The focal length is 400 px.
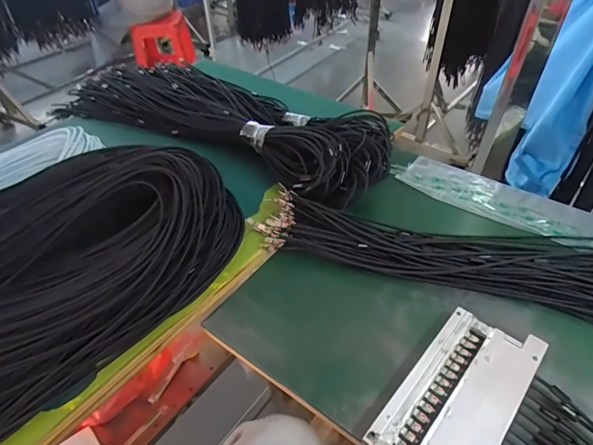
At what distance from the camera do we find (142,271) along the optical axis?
47.0 cm

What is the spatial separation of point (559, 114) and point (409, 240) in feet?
1.84

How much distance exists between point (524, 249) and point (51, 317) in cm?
58.5

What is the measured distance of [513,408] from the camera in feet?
1.30

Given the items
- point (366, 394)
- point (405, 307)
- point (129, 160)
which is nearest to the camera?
point (366, 394)

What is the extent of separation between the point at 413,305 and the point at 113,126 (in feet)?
2.20

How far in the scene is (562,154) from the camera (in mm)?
895

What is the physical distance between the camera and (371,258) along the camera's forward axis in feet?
1.80

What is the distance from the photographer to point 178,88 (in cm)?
83.5

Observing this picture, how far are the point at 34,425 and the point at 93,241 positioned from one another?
0.21 metres

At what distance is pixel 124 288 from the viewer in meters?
0.46

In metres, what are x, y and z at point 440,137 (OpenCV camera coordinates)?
(0.735, -0.433, 2.042)

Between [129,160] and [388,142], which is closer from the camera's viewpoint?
[129,160]

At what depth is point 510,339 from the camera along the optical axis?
458 millimetres

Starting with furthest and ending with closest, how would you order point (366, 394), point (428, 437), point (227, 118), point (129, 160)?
point (227, 118), point (129, 160), point (366, 394), point (428, 437)

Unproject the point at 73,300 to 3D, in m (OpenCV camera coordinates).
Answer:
(-0.251, 0.088, 0.450)

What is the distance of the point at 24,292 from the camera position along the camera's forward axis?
461 millimetres

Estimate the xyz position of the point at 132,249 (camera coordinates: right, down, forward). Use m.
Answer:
(-0.200, 0.033, 0.488)

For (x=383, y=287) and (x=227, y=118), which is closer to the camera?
(x=383, y=287)

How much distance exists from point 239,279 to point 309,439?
215 mm

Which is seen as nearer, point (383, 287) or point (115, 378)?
point (115, 378)

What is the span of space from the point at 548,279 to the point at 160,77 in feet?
2.84

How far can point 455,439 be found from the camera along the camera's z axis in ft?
1.25
